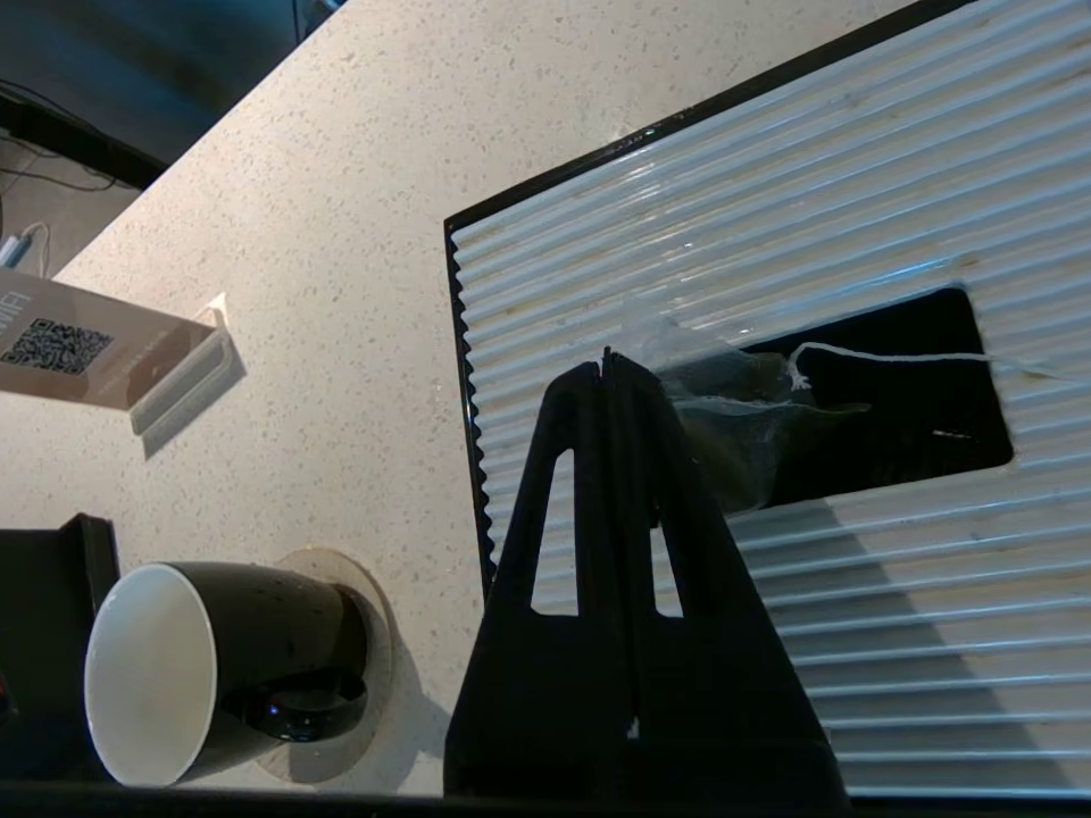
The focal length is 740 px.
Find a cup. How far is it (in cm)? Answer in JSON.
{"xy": [228, 643], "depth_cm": 28.6}
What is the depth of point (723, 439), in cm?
13.4
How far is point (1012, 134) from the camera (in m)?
0.118
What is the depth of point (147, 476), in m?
0.484
